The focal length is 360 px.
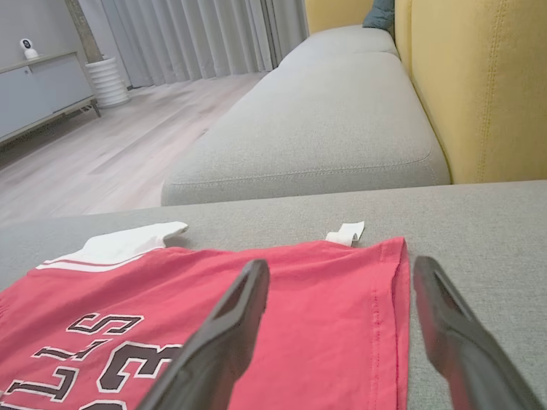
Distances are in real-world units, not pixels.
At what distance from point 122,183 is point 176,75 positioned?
2635mm

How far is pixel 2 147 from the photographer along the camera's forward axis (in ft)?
9.545

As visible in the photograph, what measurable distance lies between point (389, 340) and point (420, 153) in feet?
1.542

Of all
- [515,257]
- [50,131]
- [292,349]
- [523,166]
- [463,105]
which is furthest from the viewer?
[50,131]

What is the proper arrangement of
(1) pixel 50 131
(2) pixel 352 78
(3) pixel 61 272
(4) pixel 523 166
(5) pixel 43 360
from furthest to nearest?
1. (1) pixel 50 131
2. (2) pixel 352 78
3. (4) pixel 523 166
4. (3) pixel 61 272
5. (5) pixel 43 360

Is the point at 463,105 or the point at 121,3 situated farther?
the point at 121,3

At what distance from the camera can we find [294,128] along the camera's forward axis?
76.0 centimetres

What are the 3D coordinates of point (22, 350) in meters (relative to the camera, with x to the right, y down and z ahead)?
(-0.215, 0.126, 0.331)

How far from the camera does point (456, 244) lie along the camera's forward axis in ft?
1.026

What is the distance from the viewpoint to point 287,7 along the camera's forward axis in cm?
351.2

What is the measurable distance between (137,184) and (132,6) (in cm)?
285.6

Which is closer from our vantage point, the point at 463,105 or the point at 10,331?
the point at 10,331

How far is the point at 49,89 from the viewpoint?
9.149ft

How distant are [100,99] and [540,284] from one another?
3682 millimetres

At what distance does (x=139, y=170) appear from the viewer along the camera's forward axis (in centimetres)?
188.7

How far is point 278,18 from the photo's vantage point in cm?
357.1

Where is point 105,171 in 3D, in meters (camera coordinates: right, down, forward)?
(-0.820, -0.157, 1.963)

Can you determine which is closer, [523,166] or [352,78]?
[523,166]

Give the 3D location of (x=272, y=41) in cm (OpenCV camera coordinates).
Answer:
(0.6, -157.8, 367.2)

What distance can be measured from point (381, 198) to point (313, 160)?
247 millimetres

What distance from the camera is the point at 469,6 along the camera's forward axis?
49.6 centimetres

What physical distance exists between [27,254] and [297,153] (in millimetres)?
433

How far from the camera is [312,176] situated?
2.122ft
